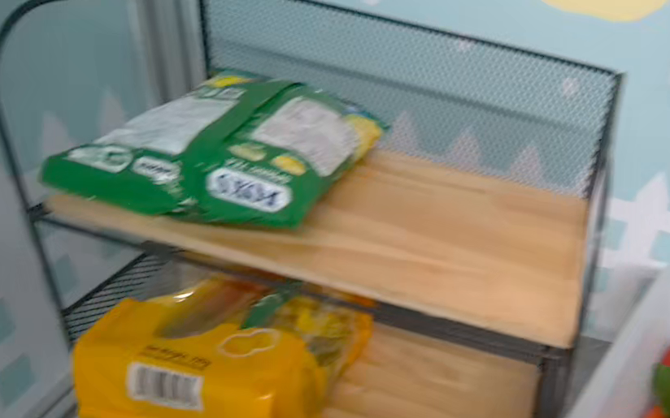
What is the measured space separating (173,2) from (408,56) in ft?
0.659

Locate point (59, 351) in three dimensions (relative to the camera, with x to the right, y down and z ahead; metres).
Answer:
(-0.216, 0.116, 0.523)

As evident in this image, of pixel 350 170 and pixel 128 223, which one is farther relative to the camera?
pixel 350 170

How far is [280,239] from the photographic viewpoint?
313 mm

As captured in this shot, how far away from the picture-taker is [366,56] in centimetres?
51.3

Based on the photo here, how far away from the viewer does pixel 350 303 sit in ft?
0.940

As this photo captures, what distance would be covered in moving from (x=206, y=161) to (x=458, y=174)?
163mm

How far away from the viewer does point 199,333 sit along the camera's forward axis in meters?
0.382

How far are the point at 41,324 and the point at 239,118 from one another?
0.862 feet

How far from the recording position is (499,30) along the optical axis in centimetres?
45.8

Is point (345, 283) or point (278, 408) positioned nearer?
point (345, 283)

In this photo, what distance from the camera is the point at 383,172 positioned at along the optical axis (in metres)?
0.387

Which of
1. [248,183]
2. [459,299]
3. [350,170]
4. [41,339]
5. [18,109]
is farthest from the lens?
[41,339]

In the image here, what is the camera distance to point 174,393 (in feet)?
1.157

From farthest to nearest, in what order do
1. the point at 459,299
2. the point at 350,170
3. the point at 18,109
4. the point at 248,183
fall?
the point at 18,109 > the point at 350,170 > the point at 248,183 > the point at 459,299

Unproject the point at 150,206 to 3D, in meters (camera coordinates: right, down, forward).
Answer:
(-0.090, 0.002, 0.328)

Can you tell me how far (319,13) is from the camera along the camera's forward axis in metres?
0.516

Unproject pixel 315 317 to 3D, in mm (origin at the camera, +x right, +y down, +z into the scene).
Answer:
(-11, 72, 396)

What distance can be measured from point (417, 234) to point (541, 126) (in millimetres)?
218

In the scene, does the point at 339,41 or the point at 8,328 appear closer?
the point at 8,328

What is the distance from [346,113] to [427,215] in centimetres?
9.2

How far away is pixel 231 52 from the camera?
56.2 centimetres

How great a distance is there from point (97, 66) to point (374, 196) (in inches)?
10.63
